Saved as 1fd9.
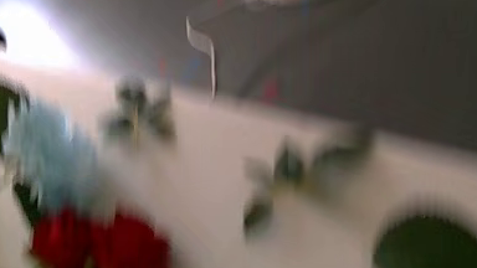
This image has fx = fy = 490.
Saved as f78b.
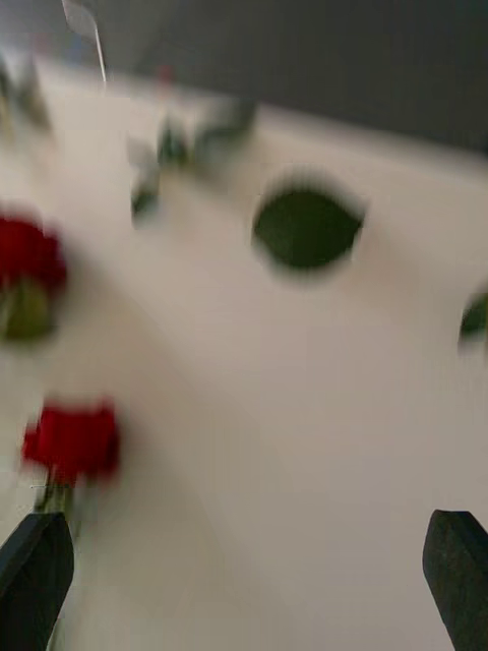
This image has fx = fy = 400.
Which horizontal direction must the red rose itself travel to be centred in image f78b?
right
